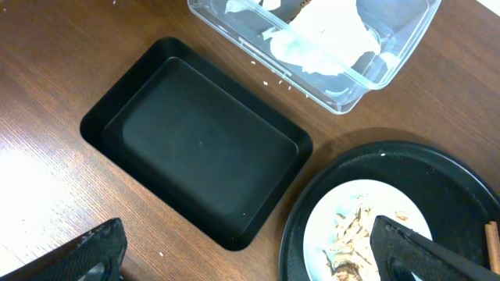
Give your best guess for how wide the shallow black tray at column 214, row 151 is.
27.7 centimetres

